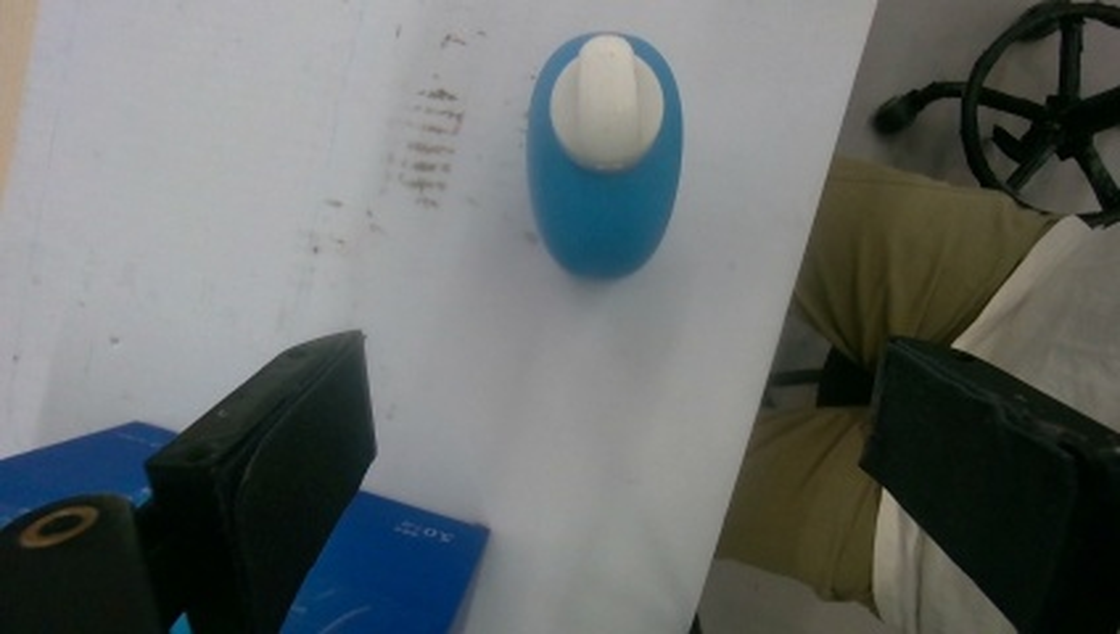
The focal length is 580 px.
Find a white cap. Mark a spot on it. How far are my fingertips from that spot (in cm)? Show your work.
Where the fingertips would meet: pixel (609, 355), depth ≈ 11.4 cm
White cap: pixel (608, 99), depth ≈ 15.8 cm
Forward = object depth - fingertip depth = 15.8 - 11.4 = 4.4 cm
Right of the fingertips ≈ 0.4 cm
Down from the fingertips ≈ -6.8 cm
Straight-line distance = sqrt(forward^2 + right^2 + down^2) = sqrt(4.4^2 + 0.4^2 + (-6.8)^2) = 8.1 cm
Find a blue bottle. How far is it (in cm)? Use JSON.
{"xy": [603, 138], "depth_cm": 16.3}
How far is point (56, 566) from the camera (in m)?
0.055
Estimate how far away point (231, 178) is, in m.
0.363
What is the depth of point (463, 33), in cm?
35.0
